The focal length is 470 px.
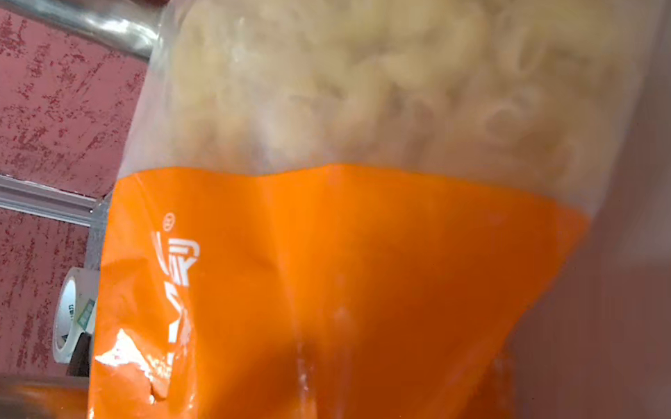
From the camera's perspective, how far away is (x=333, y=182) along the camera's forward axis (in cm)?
9.0

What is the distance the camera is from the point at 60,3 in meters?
0.175

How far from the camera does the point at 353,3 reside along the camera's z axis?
0.104 metres

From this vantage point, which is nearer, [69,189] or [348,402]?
[348,402]

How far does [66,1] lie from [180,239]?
0.136m

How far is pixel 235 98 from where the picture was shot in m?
0.106

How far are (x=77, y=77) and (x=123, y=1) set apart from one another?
0.955 ft

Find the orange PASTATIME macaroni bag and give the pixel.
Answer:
[321, 336]

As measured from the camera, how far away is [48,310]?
0.655 m

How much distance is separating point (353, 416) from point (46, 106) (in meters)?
0.524

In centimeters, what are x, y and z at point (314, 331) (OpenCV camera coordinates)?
(-0.4, 2.0, 8.2)

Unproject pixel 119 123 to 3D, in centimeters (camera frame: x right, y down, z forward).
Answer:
(-24.8, -9.3, 51.0)

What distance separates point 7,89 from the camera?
0.438 m

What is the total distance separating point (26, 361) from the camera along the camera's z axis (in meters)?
0.618

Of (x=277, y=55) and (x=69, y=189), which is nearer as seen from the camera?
(x=277, y=55)

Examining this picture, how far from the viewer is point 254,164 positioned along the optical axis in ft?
0.330

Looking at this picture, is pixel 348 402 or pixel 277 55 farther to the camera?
pixel 277 55
